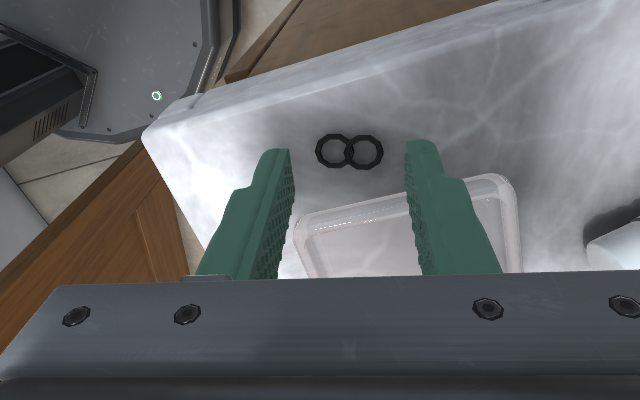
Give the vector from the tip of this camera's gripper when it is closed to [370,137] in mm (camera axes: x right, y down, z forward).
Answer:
(9, -12, 7)

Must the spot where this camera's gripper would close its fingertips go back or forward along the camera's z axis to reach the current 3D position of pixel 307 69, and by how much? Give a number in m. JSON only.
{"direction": "forward", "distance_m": 0.021}

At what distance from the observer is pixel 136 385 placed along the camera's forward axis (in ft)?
0.20

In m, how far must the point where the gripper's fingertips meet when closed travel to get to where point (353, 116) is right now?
0.02

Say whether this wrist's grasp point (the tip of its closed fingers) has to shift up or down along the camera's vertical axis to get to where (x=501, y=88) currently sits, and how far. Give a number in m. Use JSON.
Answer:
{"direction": "up", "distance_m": 0.029}

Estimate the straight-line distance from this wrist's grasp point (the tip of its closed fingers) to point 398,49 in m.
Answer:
0.05

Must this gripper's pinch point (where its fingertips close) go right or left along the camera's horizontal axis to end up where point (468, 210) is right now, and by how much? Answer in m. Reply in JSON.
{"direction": "right", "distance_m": 0.029}

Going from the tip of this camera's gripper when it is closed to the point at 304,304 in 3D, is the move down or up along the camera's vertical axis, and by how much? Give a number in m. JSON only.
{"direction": "down", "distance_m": 0.030}

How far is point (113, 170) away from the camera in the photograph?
0.94 m

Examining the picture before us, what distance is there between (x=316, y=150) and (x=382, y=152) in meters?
0.03

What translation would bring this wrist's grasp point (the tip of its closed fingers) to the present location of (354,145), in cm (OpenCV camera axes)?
(0.4, -1.0, 1.3)

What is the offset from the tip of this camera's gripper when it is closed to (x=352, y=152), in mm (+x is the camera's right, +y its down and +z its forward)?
(3, -7, 12)

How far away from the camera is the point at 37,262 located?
2.278 ft

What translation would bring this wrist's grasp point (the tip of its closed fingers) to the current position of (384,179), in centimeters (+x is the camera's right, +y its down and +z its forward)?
(1.7, 0.4, 2.1)

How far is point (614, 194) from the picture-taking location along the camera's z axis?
18.0 centimetres

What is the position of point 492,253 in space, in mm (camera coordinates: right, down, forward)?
(40, 12, 99)

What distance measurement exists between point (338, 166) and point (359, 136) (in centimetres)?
1.6

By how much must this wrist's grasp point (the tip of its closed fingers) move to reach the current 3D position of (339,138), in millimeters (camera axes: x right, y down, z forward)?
(-3, -12, 9)

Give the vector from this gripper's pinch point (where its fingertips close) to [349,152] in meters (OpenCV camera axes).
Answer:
(0.001, -0.007, 0.012)
